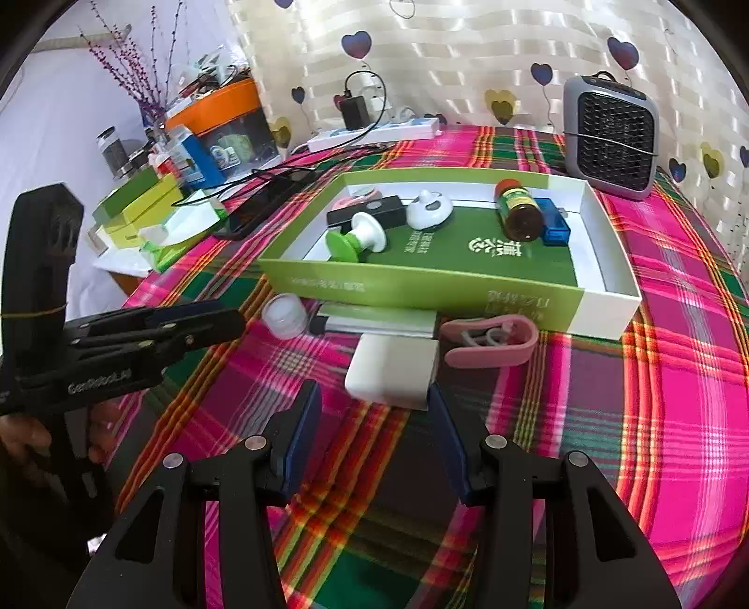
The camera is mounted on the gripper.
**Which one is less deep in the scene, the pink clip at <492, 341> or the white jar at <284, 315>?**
the pink clip

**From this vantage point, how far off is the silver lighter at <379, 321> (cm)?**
16 cm

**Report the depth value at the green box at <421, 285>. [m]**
0.15 m

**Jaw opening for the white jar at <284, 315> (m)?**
0.03 m

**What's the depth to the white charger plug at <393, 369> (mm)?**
129 mm

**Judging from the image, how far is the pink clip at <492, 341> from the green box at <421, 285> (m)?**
0.05 m

